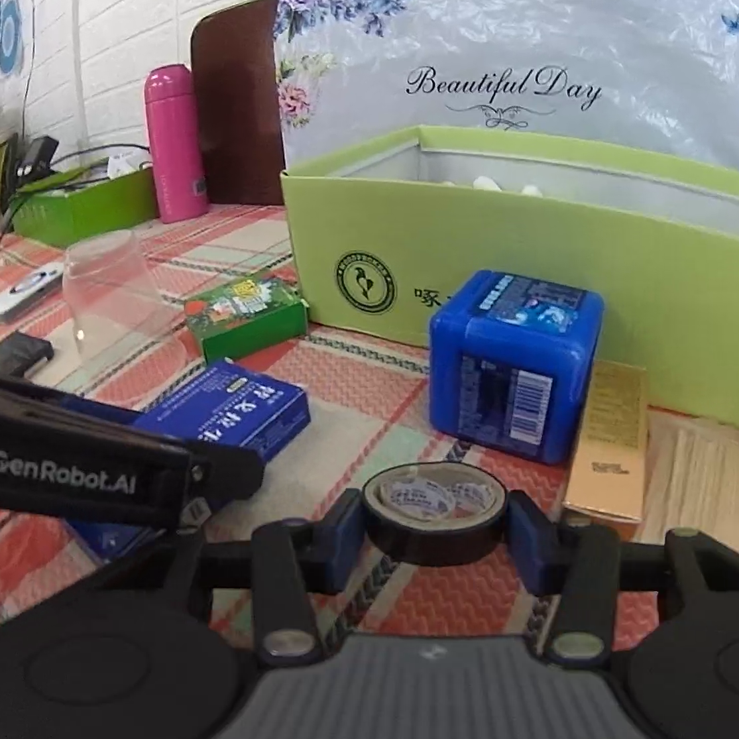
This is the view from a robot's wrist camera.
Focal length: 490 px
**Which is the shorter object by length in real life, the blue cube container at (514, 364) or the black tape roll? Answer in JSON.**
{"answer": "black tape roll"}

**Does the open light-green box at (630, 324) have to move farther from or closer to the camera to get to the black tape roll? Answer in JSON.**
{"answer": "closer"}

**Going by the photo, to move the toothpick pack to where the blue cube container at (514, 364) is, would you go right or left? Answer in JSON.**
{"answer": "left"}

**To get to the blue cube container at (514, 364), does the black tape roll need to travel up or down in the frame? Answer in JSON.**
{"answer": "up"}

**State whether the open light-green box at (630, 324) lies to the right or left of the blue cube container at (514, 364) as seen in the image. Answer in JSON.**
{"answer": "right"}

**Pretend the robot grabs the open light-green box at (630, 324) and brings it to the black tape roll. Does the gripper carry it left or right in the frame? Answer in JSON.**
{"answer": "left"}

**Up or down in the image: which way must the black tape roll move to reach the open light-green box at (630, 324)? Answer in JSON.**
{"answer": "up"}

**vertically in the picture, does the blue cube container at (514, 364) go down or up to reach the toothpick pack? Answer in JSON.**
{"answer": "down"}

